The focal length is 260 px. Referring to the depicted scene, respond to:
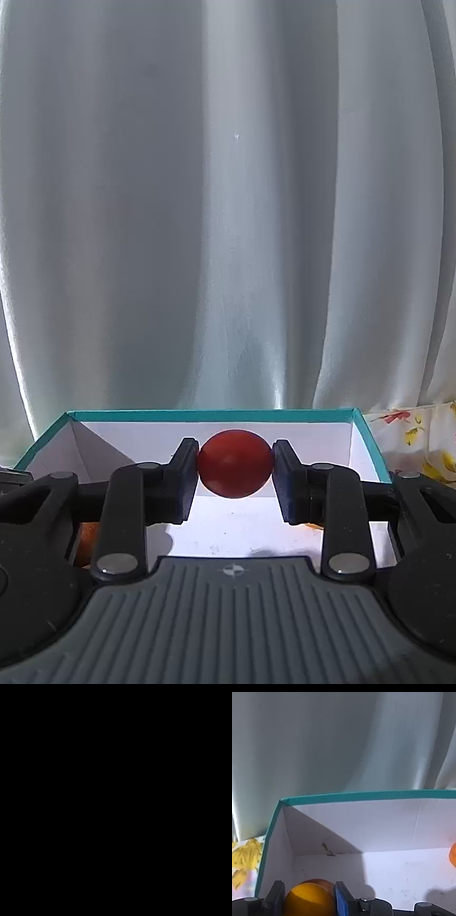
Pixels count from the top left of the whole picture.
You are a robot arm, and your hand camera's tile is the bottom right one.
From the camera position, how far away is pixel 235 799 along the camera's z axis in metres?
0.33

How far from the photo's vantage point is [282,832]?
1.012 feet

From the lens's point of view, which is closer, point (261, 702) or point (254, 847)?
point (261, 702)

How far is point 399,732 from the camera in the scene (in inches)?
14.32

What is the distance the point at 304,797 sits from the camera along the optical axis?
0.992 feet

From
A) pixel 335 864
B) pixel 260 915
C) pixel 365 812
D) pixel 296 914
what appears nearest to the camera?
pixel 260 915

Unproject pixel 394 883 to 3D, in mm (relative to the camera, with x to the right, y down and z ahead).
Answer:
(70, 104, 331)

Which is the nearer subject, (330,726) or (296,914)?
(296,914)

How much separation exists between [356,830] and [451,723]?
0.23 m

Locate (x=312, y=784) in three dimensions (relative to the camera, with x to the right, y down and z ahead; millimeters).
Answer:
(-46, -28, 377)

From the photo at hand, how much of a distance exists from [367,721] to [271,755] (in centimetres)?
13.7

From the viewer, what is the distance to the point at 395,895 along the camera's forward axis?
317 mm

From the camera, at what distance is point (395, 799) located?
0.32 m

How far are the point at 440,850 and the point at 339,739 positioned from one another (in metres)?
0.22

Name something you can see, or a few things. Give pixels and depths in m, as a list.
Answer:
- white curtain (272, 718): 0.280 m
- yellow-orange fruit (308, 911): 0.116 m

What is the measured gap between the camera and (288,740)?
1.017 feet

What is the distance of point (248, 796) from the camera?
0.33m

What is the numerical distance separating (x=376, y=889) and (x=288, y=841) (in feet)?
0.44
